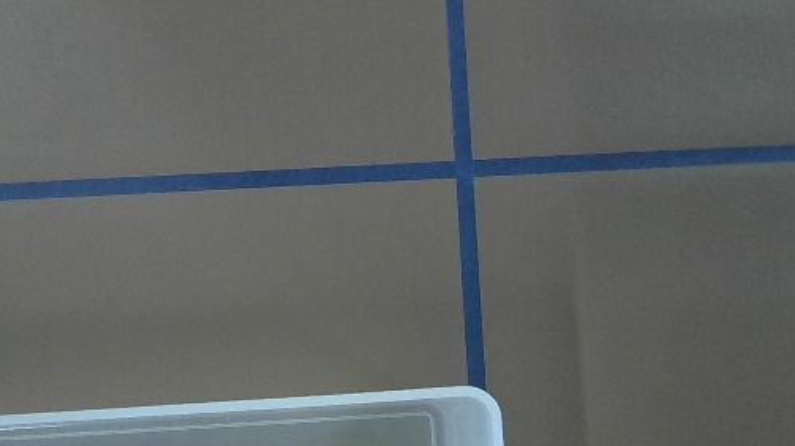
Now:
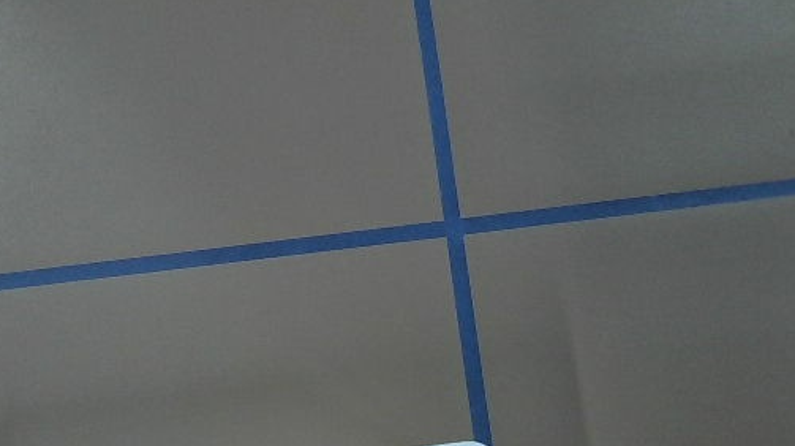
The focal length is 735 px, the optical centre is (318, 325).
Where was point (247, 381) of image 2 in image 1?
[241, 314]
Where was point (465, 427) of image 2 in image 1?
[460, 374]
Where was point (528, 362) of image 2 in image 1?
[530, 313]
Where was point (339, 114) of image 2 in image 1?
[354, 41]
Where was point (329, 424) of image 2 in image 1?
[322, 363]
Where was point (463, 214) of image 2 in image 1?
[475, 155]
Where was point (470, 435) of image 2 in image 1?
[465, 381]
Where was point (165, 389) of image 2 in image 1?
[156, 316]
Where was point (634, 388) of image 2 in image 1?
[634, 346]
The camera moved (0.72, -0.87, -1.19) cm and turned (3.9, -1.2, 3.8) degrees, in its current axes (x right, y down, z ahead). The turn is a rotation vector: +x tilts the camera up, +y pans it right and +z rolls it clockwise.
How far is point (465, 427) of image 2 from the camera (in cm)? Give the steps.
Match in image 1: (460, 374)
Lens distortion: small
Corrected for the turn = (460, 374) rotated by (-3.9, 1.2, -3.8) degrees = (482, 415)
Shift in x = 482 - 465 = 17 px
Pixels from centre = 482 - 318 = 164 px
Depth = (focal length * move right - pixels from centre * move ahead) / shift = (735 * 0.72 - 164 * (-1.19)) / 17 = (529.2 - (-195.16)) / 17 = 724.36 / 17 = 42.6 cm
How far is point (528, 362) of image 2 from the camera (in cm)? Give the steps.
Match in image 1: (530, 313)
Lens distortion: small
Corrected for the turn = (530, 313) rotated by (-3.9, 1.2, -3.8) degrees = (547, 348)
Shift in x = 547 - 528 = 19 px
Pixels from centre = 547 - 318 = 229 px
Depth = (focal length * move right - pixels from centre * move ahead) / shift = (735 * 0.72 - 229 * (-1.19)) / 19 = (529.2 - (-272.51)) / 19 = 801.71 / 19 = 42.2 cm
